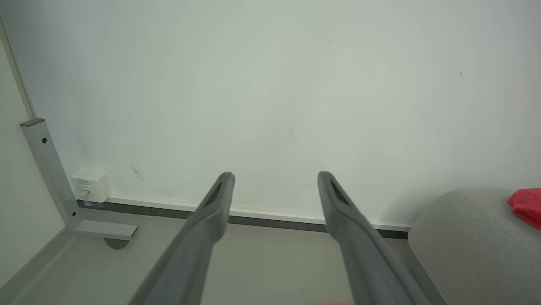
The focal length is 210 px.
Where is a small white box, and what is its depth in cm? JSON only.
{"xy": [89, 179], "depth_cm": 62.0}
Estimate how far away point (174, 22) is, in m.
0.467
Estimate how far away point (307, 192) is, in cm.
69.9
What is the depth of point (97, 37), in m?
0.479
